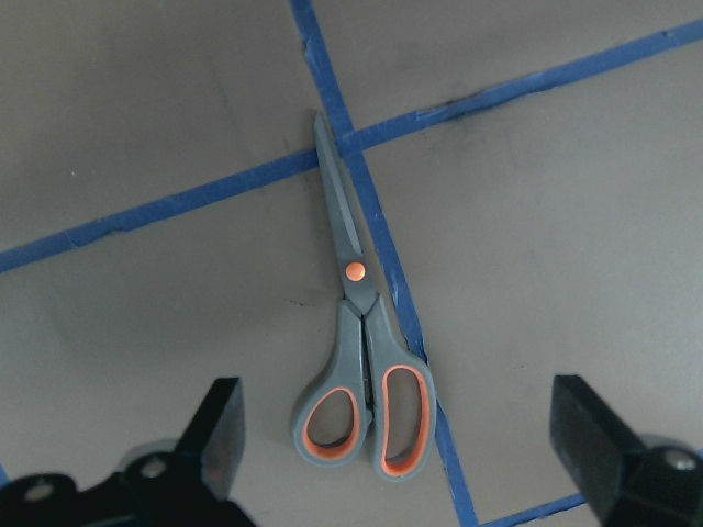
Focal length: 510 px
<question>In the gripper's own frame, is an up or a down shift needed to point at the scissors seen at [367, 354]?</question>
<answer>down</answer>
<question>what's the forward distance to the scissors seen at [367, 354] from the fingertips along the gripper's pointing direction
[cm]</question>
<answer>12.2</answer>
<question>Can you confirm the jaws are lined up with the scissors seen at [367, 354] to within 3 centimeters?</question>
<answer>No.</answer>
